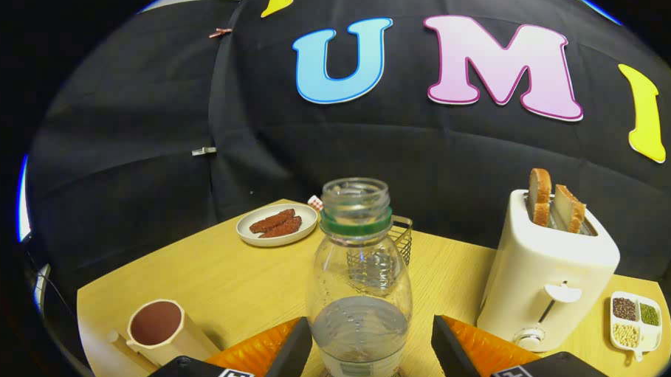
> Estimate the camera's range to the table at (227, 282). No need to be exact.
Approximately 0.37 m.
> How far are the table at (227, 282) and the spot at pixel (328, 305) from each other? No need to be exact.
My estimate is 0.36 m.
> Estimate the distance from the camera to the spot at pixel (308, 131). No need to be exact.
0.71 m from the camera.
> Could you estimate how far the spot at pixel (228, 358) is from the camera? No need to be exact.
About 0.08 m.
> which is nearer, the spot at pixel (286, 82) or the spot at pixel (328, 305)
That's the spot at pixel (328, 305).
